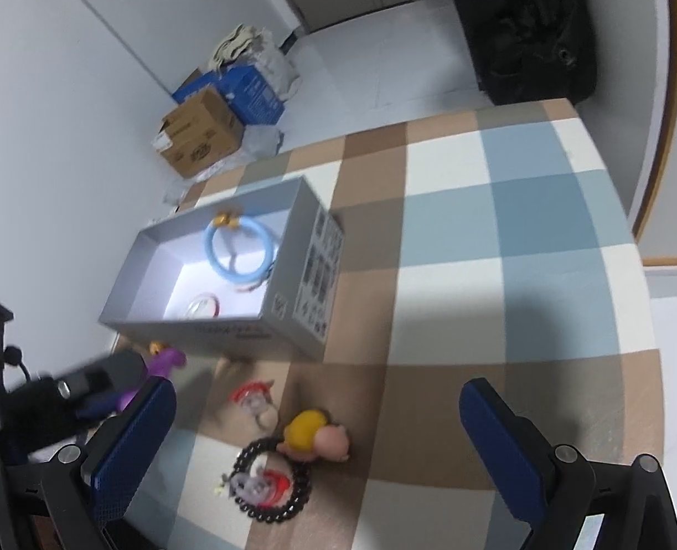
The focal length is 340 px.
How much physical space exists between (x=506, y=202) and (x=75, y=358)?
1.122 meters

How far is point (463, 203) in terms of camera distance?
21.2 centimetres

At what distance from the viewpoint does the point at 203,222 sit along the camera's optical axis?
0.251 m

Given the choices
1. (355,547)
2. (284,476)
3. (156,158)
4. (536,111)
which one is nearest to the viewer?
(355,547)

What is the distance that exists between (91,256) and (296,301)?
3.337 feet

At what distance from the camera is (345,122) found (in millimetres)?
1121

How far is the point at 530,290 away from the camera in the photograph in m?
0.162

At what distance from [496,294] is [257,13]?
2.310 meters

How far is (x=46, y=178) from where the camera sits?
0.709 m

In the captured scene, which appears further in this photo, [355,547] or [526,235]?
[526,235]

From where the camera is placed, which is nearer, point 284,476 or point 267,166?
point 284,476

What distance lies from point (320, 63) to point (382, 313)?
1.783 metres

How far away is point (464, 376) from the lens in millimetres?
155

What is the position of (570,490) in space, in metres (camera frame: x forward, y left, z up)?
(0.051, -0.052, -0.047)

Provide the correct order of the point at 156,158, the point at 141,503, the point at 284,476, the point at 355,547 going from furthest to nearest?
the point at 156,158, the point at 141,503, the point at 284,476, the point at 355,547

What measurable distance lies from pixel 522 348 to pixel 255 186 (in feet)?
0.941

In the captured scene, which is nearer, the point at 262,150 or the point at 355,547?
the point at 355,547

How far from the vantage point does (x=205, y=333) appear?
185 mm

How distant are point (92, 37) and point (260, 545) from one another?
4.741 ft

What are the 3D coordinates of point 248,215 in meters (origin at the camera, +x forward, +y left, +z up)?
(0.238, 0.064, 0.043)

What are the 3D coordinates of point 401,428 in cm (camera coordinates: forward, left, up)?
(15.5, -3.2, -7.6)

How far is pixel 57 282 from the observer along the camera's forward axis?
756 mm

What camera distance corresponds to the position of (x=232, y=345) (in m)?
0.195
